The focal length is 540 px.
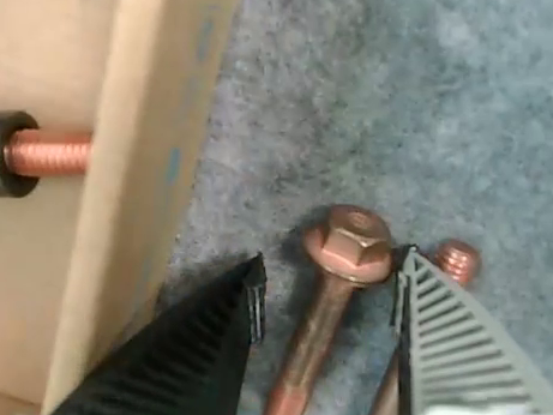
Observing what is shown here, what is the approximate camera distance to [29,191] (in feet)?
0.429

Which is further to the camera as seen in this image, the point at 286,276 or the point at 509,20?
the point at 286,276

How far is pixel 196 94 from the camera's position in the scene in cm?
11.1

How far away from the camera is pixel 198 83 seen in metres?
0.110

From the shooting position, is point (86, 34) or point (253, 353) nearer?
point (86, 34)

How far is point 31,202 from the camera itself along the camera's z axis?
13.5cm

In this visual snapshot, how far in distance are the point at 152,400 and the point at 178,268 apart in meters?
0.056

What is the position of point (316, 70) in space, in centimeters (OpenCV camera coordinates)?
(0.9, -3.1, 12.1)

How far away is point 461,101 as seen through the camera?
11.9 cm

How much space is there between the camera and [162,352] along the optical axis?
0.100m

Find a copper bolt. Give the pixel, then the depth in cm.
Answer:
[318, 346], 13.7 cm

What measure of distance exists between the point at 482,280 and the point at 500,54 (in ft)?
0.181

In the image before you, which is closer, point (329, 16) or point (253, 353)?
point (329, 16)

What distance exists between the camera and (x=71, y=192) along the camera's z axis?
0.437 ft

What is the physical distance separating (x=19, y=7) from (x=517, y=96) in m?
0.112

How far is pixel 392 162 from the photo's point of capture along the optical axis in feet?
0.415

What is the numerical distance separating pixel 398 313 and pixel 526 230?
0.043 m

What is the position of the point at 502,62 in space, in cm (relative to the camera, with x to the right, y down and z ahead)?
(4.9, -3.1, 11.5)

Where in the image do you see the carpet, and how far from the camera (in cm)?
[487,55], 11.5 cm
